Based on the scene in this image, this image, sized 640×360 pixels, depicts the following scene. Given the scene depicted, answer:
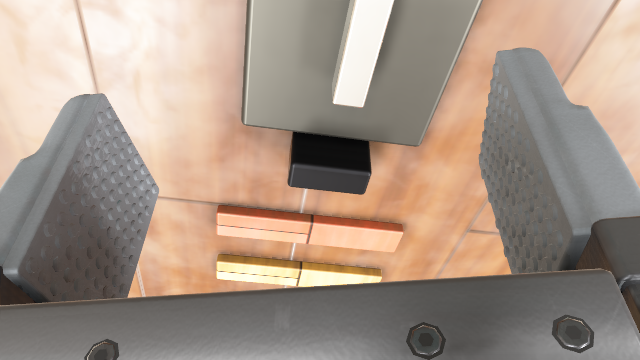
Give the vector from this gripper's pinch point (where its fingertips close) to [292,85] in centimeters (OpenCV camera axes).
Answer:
(-1.2, -4.2, 15.5)

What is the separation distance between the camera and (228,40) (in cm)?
27.3

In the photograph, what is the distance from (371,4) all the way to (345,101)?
57mm

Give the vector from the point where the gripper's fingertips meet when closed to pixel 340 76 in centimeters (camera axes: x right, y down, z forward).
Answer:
(1.5, -4.0, 12.0)

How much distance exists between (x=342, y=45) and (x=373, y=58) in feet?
0.057

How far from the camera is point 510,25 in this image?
264 millimetres

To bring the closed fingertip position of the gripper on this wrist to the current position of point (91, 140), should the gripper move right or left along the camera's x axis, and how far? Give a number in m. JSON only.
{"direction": "left", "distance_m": 0.049}

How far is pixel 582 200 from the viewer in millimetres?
81

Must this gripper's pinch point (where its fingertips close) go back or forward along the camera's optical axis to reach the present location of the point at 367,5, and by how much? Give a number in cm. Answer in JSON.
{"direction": "forward", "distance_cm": 9.1}

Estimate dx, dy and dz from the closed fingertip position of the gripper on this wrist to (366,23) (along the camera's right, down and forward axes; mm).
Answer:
(26, -60, 98)

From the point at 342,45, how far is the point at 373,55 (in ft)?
0.057

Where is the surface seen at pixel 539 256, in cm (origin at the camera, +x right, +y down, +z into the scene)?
(4.2, 1.5, 9.3)

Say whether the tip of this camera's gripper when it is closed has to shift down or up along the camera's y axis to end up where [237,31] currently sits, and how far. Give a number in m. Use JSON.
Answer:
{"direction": "up", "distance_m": 0.069}

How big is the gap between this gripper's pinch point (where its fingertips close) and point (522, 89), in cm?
5.5

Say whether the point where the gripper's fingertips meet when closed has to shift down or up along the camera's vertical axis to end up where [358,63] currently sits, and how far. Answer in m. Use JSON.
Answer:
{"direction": "up", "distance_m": 0.045}

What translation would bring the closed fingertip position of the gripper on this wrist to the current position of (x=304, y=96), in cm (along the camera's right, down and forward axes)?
(-0.5, -3.7, 16.1)

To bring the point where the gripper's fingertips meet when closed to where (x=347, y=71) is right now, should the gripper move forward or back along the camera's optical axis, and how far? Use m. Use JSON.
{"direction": "forward", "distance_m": 0.118}

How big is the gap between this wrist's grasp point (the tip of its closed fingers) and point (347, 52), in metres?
0.121

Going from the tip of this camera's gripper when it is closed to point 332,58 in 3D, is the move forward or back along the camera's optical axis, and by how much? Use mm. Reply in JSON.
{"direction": "forward", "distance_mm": 141}

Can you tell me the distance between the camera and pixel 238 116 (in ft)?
1.032
